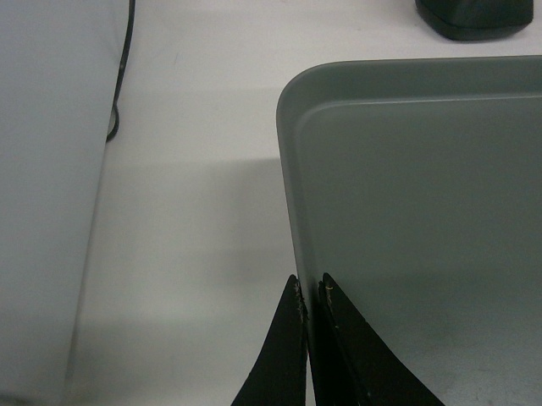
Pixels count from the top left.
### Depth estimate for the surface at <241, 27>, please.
The camera is 33.7 centimeters from the surface at <241, 27>.

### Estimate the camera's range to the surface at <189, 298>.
I'd say 17.3 centimeters.

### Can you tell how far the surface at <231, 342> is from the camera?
I'd estimate 16.1 centimeters.

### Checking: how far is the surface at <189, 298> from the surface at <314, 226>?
approx 8.6 centimeters

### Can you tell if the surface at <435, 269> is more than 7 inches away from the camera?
Nope.

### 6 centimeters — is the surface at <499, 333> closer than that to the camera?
Nope.

